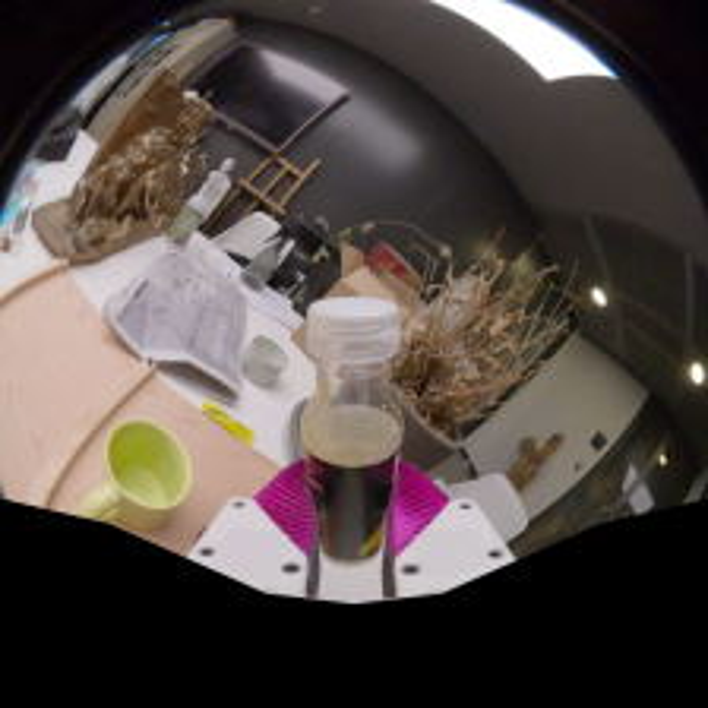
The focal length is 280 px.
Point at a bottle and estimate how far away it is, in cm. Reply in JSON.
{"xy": [352, 425], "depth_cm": 9.8}
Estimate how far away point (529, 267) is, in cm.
262.9
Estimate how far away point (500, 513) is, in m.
0.97
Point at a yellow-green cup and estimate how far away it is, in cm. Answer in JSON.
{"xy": [150, 469], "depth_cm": 19.4}
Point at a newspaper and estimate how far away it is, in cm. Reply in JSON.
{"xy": [175, 311], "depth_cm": 42.2}
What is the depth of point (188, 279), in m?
0.53
